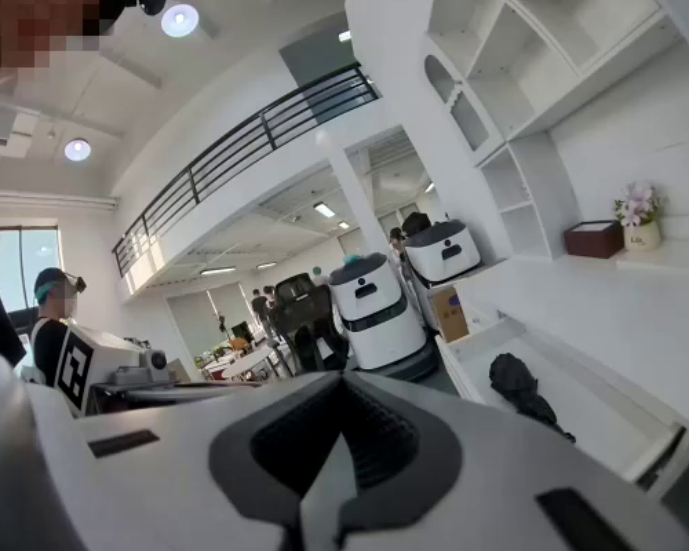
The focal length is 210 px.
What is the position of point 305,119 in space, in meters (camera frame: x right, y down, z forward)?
(-0.545, -2.161, 2.441)

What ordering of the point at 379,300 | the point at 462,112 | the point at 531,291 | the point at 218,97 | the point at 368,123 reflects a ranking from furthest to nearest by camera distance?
the point at 218,97 → the point at 368,123 → the point at 379,300 → the point at 462,112 → the point at 531,291

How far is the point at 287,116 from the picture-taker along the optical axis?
2458 millimetres

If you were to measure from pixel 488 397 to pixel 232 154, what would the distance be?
3.645 metres

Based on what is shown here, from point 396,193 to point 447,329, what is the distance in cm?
448.5

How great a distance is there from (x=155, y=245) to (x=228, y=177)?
5.802 ft

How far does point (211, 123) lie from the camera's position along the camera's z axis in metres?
2.610

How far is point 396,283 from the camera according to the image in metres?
1.594

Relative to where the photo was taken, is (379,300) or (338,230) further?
(338,230)

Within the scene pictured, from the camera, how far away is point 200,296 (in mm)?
5175

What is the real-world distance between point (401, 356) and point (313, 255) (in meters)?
4.072

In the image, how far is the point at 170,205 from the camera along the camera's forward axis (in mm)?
2793

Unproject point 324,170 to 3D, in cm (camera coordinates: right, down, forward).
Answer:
(-31.4, -165.4, 303.9)

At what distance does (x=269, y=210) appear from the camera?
140.81 inches

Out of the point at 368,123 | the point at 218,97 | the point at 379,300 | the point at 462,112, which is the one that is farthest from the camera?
the point at 218,97

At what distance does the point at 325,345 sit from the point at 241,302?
4.858 meters

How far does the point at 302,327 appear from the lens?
154.6 centimetres

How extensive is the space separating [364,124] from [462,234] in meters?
1.771

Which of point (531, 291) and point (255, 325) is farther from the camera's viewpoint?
point (255, 325)

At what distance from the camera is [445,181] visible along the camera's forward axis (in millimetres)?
1827

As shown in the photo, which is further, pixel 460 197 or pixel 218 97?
pixel 218 97

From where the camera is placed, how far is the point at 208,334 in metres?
5.027

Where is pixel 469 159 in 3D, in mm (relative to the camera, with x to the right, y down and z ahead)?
(642, -598, 890)
